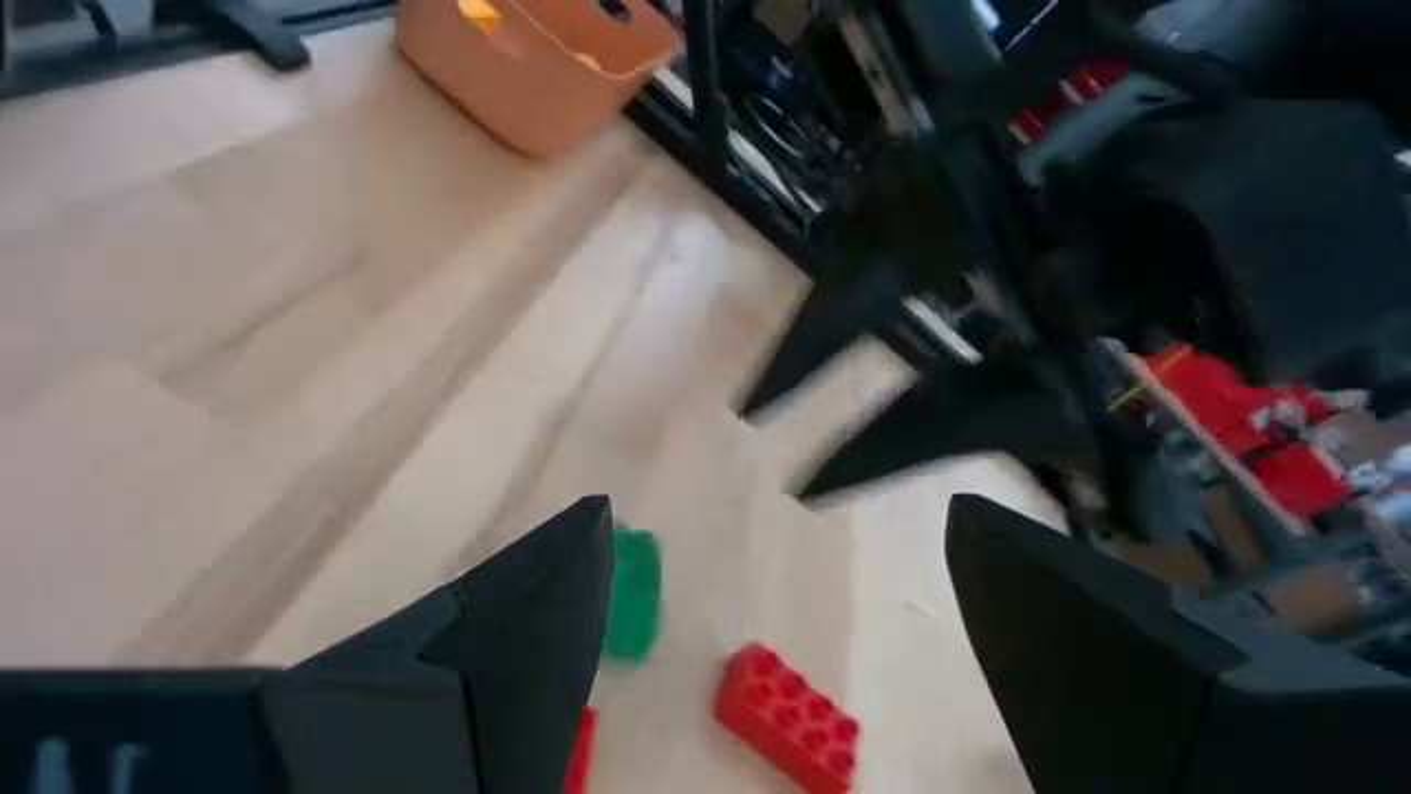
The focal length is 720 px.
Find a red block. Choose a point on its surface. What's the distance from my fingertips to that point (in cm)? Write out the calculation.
Where the fingertips would meet: at (779, 523), depth ≈ 10.9 cm
Red block: at (785, 720), depth ≈ 29.2 cm
Ahead = object depth − fingertip depth = 29.2 − 10.9 = 18.3 cm
Right of the fingertips ≈ 2.0 cm
Down from the fingertips ≈ 11.2 cm
Total distance = √(ahead² + right² + down²) = √(18.3² + 2.0² + 11.2²) = 21.5 cm
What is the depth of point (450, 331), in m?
0.33
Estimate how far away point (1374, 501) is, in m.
2.76
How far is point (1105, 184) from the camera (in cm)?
18.2
